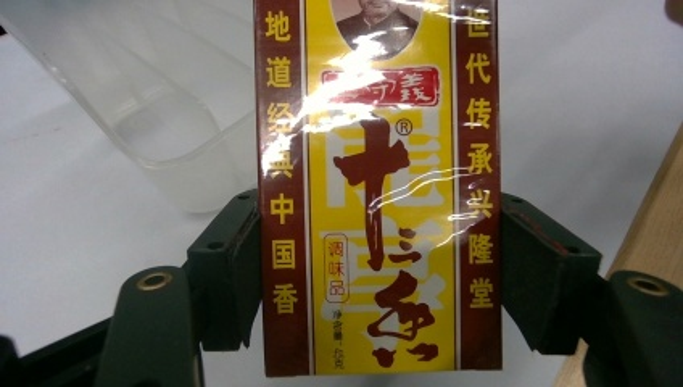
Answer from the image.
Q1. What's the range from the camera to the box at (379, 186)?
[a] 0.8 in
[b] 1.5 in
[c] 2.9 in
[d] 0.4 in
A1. c

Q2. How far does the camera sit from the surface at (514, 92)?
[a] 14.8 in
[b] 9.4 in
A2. b

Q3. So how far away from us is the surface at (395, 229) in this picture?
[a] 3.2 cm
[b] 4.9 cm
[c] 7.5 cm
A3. c

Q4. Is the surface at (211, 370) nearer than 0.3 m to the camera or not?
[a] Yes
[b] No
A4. a

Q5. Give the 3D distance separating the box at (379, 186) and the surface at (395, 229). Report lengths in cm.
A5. 1.0 cm

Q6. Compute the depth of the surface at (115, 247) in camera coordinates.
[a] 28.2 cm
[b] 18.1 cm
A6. b

